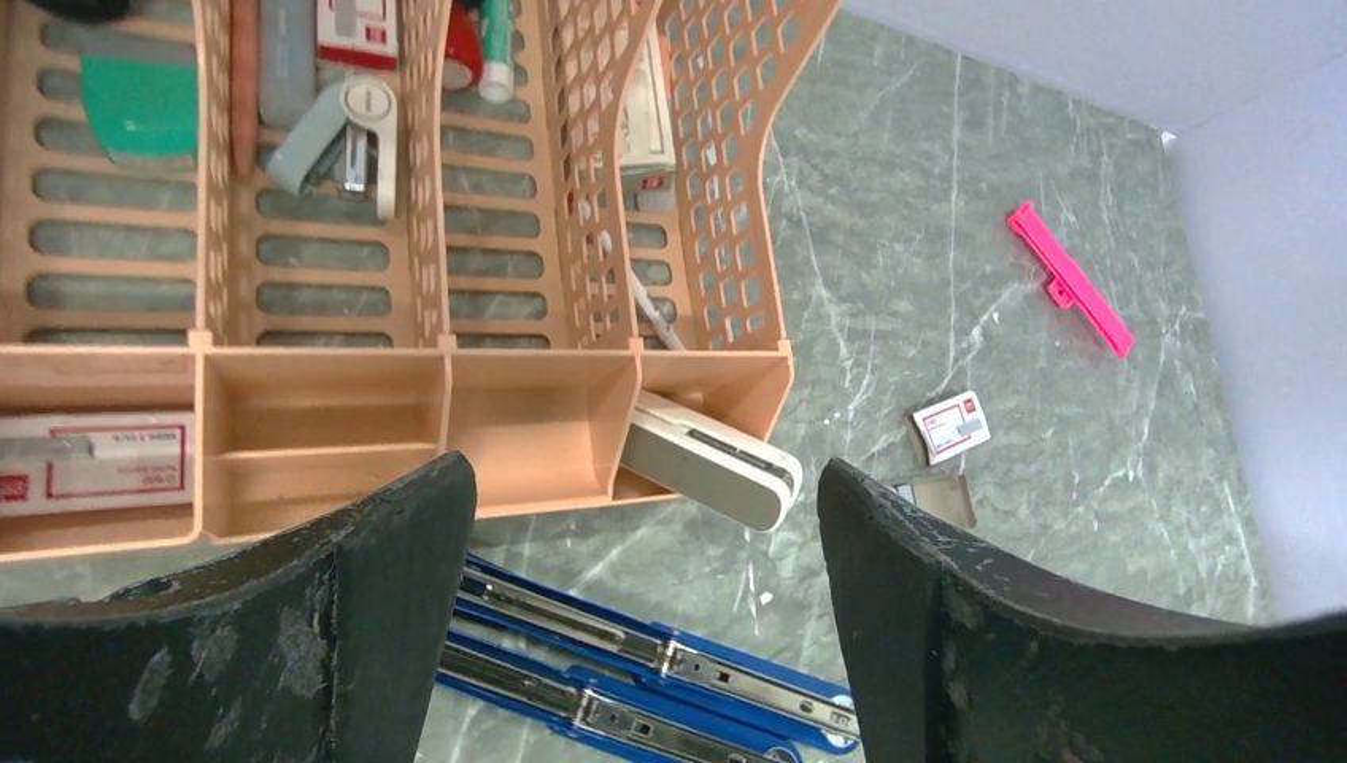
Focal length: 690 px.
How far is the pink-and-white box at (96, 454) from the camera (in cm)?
26.9
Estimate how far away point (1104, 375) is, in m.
0.609
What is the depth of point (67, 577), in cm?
26.4
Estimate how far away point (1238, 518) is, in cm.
65.7
